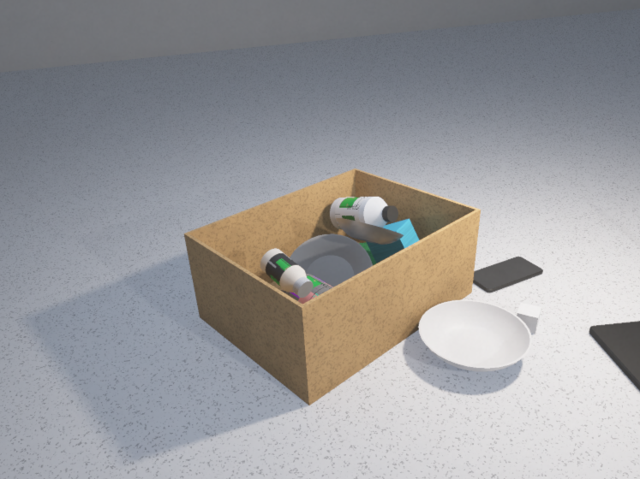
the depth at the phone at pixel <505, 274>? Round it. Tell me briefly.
Looks like 1.02 m.
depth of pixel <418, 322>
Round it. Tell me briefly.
I'd say 0.89 m.
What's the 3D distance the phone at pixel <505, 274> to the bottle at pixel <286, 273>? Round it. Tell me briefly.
Straight line: 0.46 m.
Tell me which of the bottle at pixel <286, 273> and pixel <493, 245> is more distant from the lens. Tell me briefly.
pixel <493, 245>
